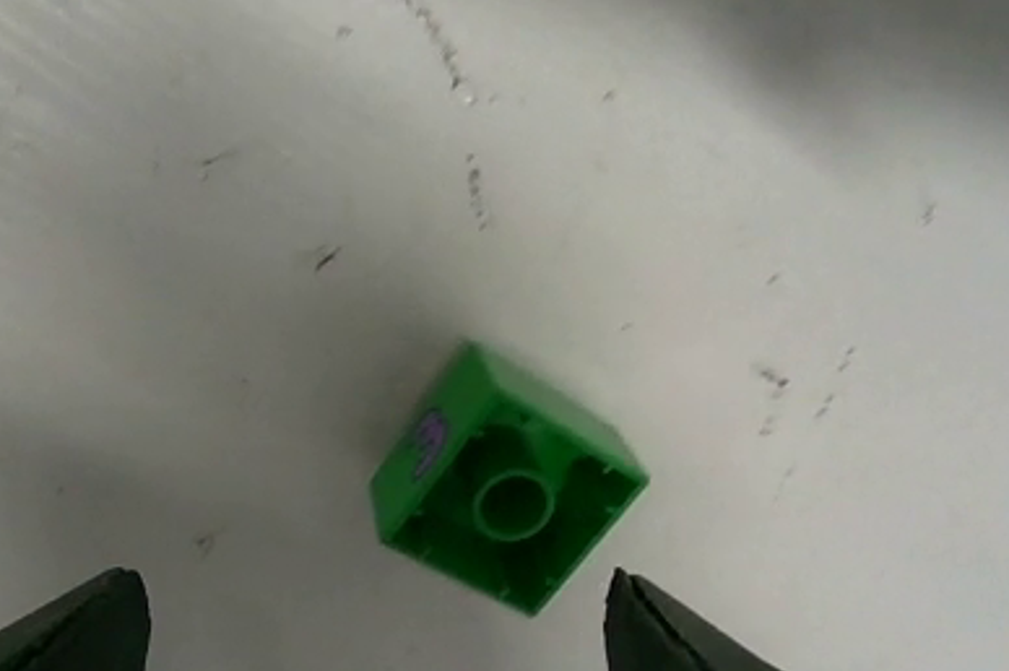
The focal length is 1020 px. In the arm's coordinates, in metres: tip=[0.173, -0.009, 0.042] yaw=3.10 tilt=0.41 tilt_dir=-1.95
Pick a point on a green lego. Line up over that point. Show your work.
Green lego: at (505, 479)
Going straight down, the gripper lands at: (357, 501)
Error right in the picture ≈ 0.024 m
Error up in the picture ≈ 0.006 m
Picture right, in the arm's axes = (cos(yaw), sin(yaw)) = (cos(3.10), sin(3.10)) = (-0.999, 0.042)
Picture up, in the arm's axes = (-sin(yaw), cos(yaw)) = (-0.042, -0.999)
Move = error right × picture right + error up × picture up = 0.024 × (-0.999, 0.042) + 0.006 × (-0.042, -0.999) = (-0.024, -0.005) m
New position = tip + move = (0.173, -0.009) + (-0.024, -0.005) = (0.149, -0.014) m
Length of the move = √((-0.024)² + (-0.005)²) = 0.025 m
Lined up already (within 0.02 m)? 0.025 ≥ 0.02, so no
